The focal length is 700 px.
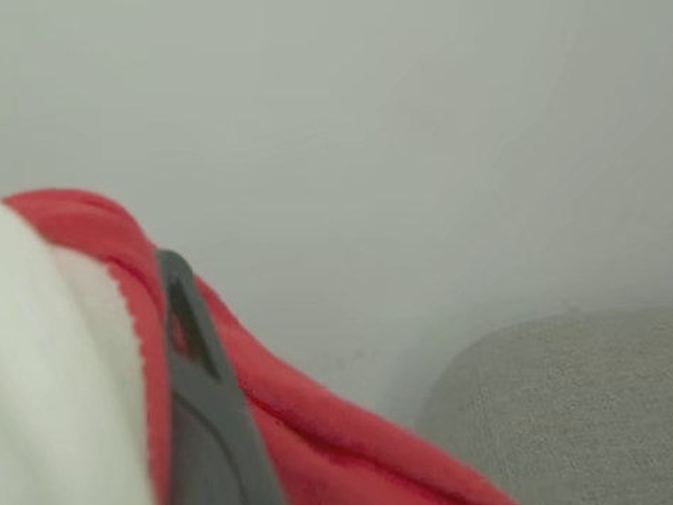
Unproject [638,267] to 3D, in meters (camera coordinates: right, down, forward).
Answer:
(0.235, 0.011, 0.642)

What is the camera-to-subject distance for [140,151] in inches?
23.01

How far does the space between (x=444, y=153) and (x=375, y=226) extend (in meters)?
0.081

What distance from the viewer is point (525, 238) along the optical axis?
24.74 inches

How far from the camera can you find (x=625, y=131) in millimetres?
587

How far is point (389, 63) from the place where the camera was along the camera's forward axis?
1.826ft

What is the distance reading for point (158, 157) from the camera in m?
0.588

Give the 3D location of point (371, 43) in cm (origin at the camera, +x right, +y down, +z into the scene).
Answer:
(2.4, -16.0, 55.0)

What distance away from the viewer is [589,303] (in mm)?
657

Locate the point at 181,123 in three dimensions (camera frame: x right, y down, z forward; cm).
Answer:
(-12.9, -11.0, 57.4)

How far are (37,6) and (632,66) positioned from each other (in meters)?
0.453

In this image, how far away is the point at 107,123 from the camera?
57.2cm

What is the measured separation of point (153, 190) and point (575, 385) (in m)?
0.357

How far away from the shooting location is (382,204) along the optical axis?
612mm

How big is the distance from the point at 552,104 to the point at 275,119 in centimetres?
20.6

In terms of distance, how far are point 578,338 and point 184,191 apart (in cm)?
31.9

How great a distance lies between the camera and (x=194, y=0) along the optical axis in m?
0.528
